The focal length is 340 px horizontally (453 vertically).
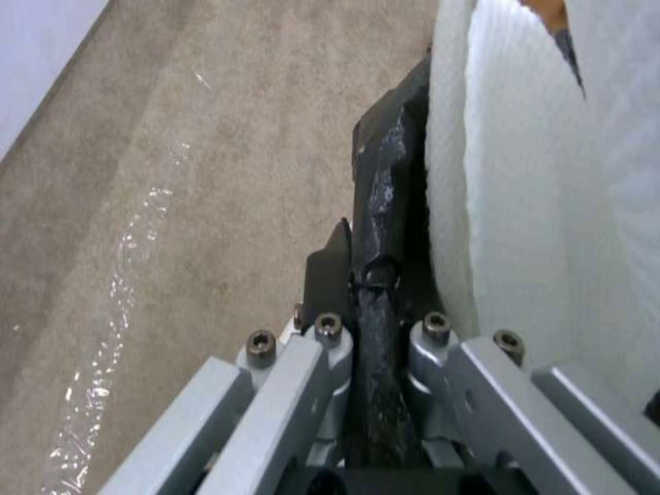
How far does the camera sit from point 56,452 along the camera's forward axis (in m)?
0.404

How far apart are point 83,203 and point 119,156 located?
0.085 meters

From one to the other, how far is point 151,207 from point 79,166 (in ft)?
0.422

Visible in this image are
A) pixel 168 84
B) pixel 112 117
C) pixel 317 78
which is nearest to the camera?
pixel 112 117

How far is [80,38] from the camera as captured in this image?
2.020 feet

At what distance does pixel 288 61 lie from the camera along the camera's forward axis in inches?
30.37

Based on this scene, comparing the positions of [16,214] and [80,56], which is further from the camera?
[80,56]

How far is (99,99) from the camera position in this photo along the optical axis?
1.998 feet

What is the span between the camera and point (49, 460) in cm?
40.0

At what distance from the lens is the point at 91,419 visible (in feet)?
1.394

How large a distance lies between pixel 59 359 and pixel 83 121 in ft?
1.052

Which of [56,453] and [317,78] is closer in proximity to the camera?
[56,453]

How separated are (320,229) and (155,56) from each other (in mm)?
434

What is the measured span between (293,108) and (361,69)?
214mm

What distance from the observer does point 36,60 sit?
1.745 ft

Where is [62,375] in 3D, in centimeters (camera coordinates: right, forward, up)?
(-34.8, 43.5, -12.6)

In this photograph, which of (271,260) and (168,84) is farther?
(168,84)

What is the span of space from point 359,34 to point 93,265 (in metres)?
0.721

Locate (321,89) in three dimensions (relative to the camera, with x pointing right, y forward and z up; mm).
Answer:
(-18, 763, 268)

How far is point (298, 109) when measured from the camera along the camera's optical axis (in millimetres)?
721

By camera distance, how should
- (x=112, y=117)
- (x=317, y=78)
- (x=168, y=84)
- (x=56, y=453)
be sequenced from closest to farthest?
(x=56, y=453)
(x=112, y=117)
(x=168, y=84)
(x=317, y=78)

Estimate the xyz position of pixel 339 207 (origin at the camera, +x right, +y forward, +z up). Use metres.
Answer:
(0.019, 0.650, 0.056)

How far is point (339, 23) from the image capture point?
2.870ft
